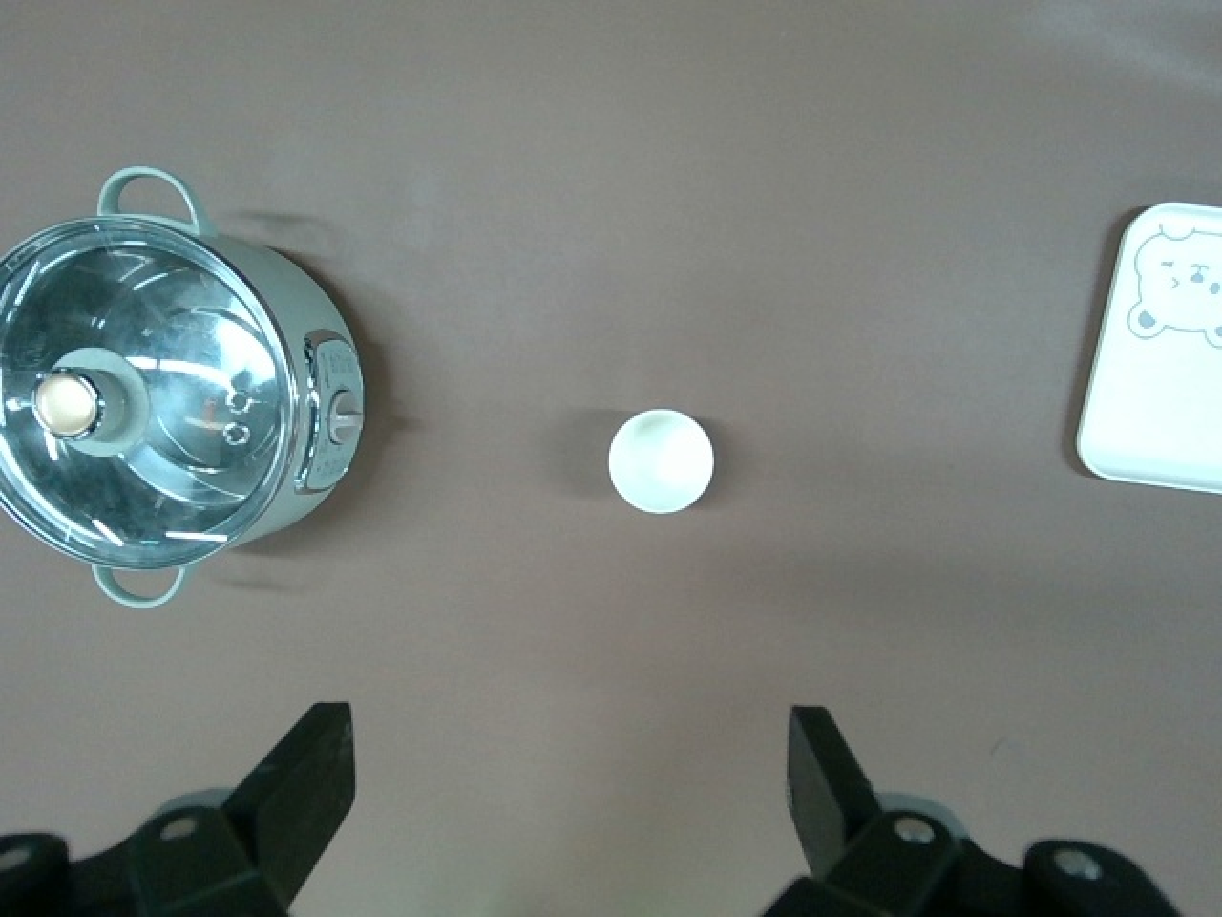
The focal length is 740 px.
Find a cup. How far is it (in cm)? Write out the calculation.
Position in the image: (663, 461)
Edge pixels: (624, 424), (698, 498)
Size in the image = sqrt((698 - 624)^2 + (498 - 424)^2) = 105 px
Physical size: about 7.8 cm
Depth = focal length * physical size / size in the image = 740 * 7.8 / 105 = 55.0 cm
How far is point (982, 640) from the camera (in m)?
0.644
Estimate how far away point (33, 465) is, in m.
0.524
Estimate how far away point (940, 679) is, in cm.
65.1
